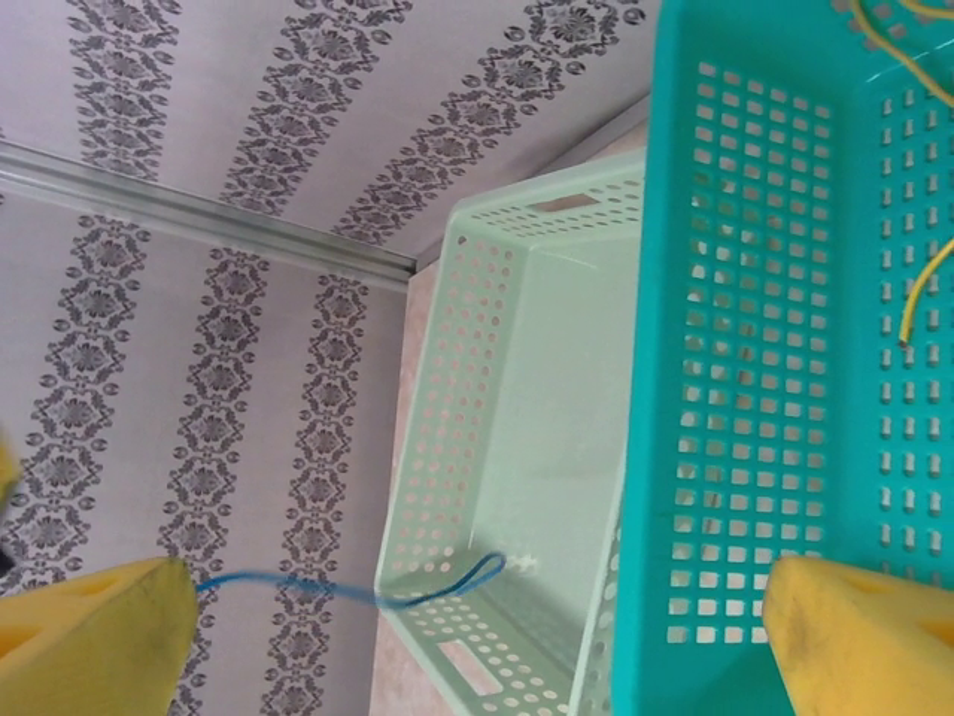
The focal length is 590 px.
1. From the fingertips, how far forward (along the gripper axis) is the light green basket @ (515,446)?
34.4 cm
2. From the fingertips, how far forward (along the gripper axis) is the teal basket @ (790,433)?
14.9 cm
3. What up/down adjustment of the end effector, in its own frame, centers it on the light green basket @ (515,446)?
down: 20.3 cm
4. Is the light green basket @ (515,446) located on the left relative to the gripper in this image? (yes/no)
no
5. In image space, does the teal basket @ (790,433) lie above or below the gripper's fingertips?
above
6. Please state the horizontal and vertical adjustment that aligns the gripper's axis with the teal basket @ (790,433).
right: 13.8 cm; down: 6.7 cm
